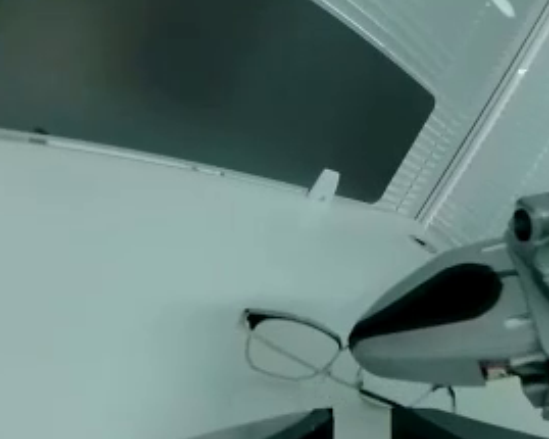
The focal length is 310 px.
Input: I want to know how far the spot at <460, 217> is from the camera. Answer in a sentence.
Output: The spot at <460, 217> appears at a camera distance of 26.3 inches.
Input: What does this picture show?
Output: A pair of glasses lies on a pale surface, partly behind a grey and black mechanical part, with a large dark panel and white slatted surfaces in the background.
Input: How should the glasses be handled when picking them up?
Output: Grip them gently by the frame and avoid touching the lenses or bending the arms.
Input: What's the depth to the spot at <505, 176>? Answer in a sentence.
Output: The camera is separated from the spot at <505, 176> by 23.0 inches.
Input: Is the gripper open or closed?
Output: The gripper looks open, with a gap between the two dark-tipped fingers at the bottom edge.
